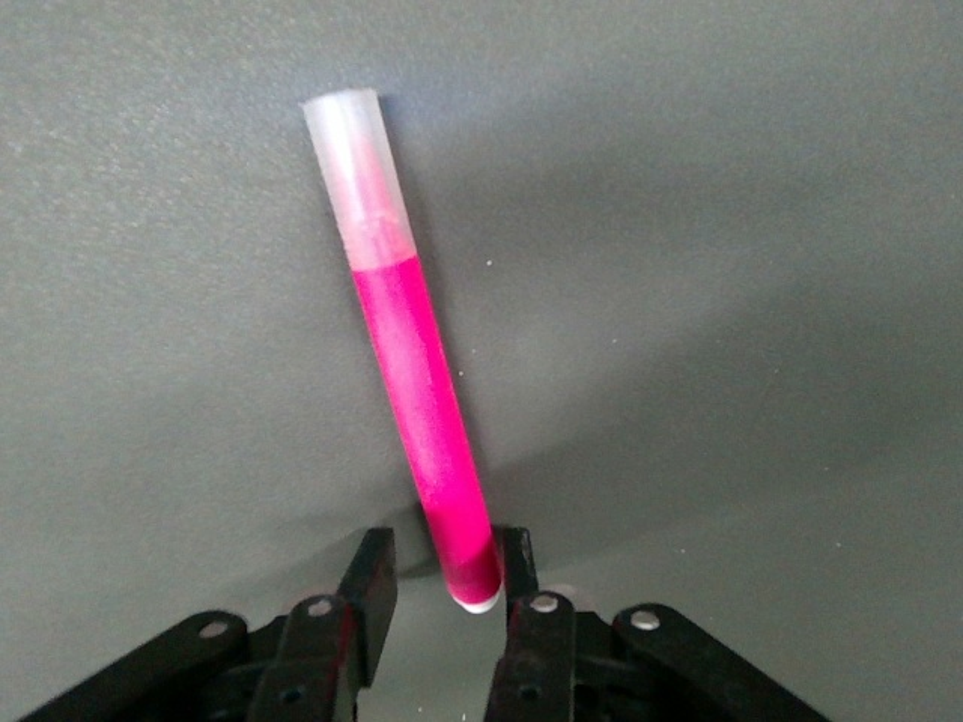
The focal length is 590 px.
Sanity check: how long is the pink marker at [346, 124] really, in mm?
Estimated 133 millimeters.
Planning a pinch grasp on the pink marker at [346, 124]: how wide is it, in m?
0.015 meters, roughly.
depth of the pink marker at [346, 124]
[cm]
It's roughly 12.0 centimeters from the lens.
